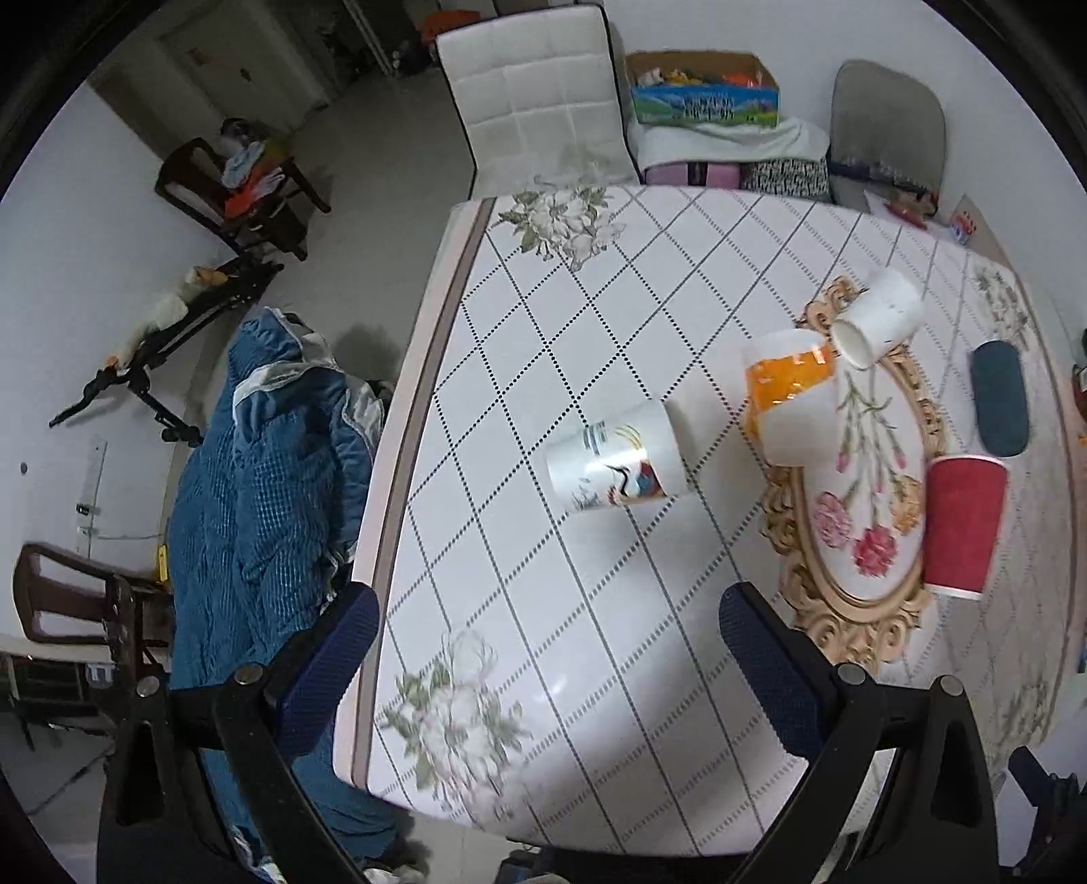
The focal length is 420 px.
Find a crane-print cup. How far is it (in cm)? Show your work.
Location: (615, 466)
Edge pixels: (549, 478), (678, 443)
Apparent size = sqrt((678 - 549)**2 + (478 - 443)**2) = 134 px
Physical size ~ 10.2 cm
Distance = focal length * physical size / apparent size = 420 * 10.2 / 134 = 32.0 cm
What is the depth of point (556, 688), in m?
0.322
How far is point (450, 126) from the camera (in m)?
1.826
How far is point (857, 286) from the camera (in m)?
0.359
